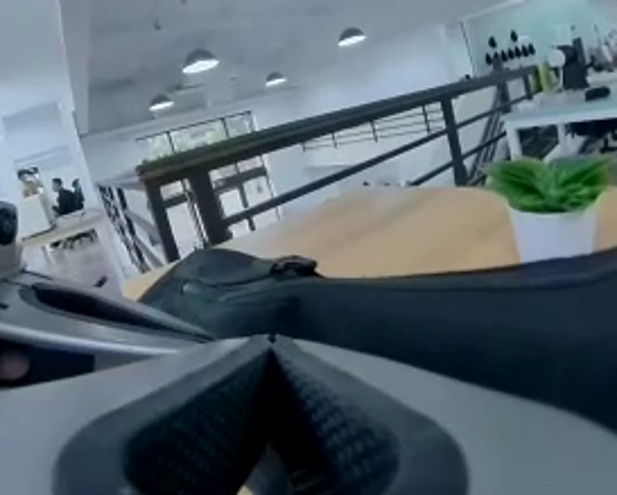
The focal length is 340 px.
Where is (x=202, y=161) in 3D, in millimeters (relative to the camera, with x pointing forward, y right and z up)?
(933, -308, 244)

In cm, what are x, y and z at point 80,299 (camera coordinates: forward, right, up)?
(15.1, -11.3, -3.0)

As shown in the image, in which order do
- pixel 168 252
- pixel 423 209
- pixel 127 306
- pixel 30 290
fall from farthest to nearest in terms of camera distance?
pixel 168 252 → pixel 423 209 → pixel 127 306 → pixel 30 290

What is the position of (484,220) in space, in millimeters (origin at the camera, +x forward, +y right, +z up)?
(609, 328, 41)

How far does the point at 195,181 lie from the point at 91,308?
0.863 m

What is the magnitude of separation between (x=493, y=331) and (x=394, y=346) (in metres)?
0.047

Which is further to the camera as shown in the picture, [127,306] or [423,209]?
[423,209]

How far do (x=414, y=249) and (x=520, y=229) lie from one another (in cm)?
22.2

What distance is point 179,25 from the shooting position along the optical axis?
4.572m

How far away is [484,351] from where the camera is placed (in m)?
0.134

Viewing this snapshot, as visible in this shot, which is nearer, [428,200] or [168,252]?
[428,200]

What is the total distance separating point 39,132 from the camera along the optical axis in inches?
166.88

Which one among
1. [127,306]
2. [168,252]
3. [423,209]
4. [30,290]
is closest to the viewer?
[30,290]

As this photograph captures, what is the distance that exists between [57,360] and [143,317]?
2.59 inches

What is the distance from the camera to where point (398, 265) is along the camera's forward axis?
547 mm

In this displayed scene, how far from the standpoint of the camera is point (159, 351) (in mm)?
120

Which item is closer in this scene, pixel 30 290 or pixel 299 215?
pixel 30 290

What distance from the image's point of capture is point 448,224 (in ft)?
2.088

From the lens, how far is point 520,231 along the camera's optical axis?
0.379 meters

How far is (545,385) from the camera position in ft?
0.376

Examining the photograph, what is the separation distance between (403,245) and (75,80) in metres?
3.849

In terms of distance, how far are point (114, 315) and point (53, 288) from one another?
0.109 ft

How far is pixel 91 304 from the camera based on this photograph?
15.4cm
